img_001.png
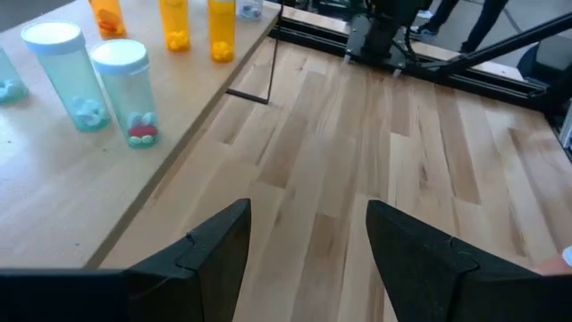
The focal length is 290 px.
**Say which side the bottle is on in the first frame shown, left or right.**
left

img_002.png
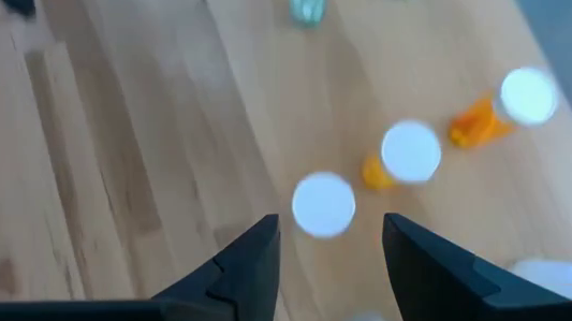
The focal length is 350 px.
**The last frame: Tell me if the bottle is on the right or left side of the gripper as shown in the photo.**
right

